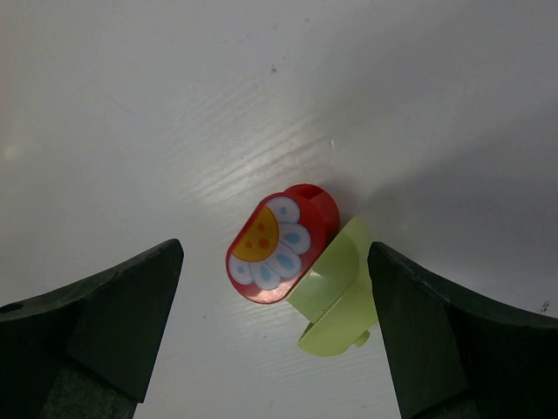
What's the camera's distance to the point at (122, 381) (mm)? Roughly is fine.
99

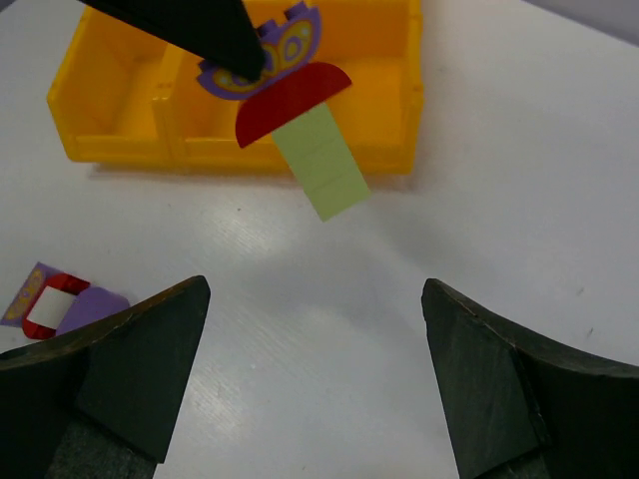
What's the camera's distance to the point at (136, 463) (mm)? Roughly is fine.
96

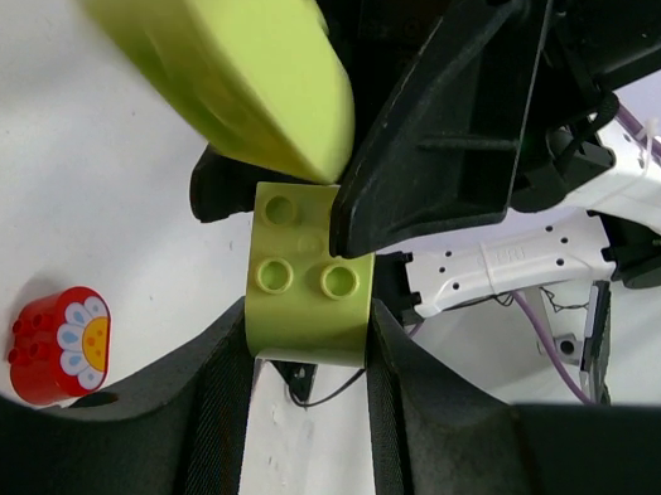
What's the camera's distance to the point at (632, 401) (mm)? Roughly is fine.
1140

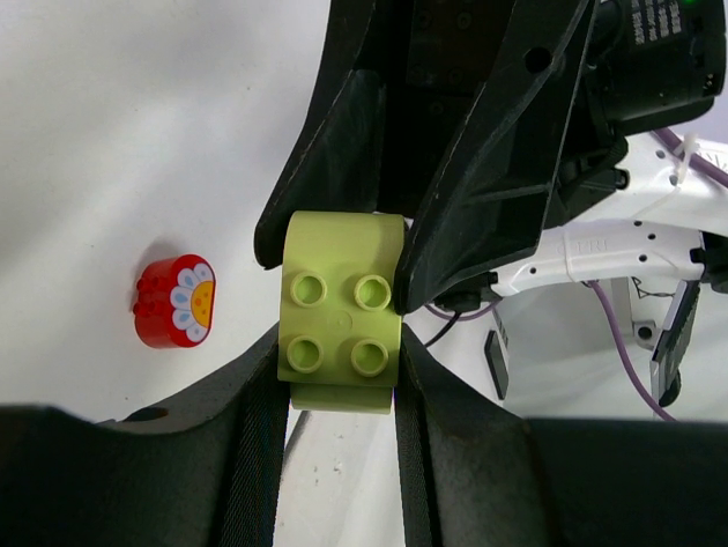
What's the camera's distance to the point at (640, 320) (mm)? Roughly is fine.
861

